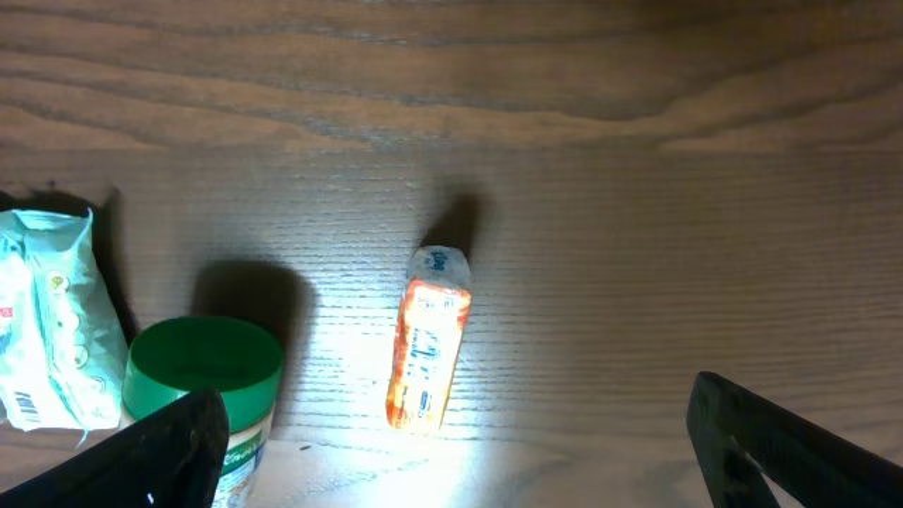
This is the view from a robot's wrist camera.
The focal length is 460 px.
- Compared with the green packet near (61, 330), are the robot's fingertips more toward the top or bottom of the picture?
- The robot's fingertips are closer to the bottom edge than the green packet near (61, 330).
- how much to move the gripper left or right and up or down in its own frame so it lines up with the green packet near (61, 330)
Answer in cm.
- The alignment correction needed for the green packet near (61, 330) in the tool frame is 18.6 centimeters to the left and 5.4 centimeters down.
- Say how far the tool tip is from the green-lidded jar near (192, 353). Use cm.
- The fingertips are 16.2 centimeters from the green-lidded jar near (192, 353).
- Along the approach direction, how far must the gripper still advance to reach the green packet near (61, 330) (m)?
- About 0.109 meters, forward only.
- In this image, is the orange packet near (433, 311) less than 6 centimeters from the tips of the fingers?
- no
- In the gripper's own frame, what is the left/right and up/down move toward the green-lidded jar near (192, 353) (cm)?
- To center the green-lidded jar near (192, 353) on the tool axis, the gripper moves 11.7 centimeters to the left and 5.7 centimeters down.
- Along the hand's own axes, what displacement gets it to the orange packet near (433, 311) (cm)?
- The fingertips will meet the orange packet near (433, 311) after a gripper-frame move of 0.6 centimeters to the left, 2.8 centimeters down and 8.8 centimeters forward.
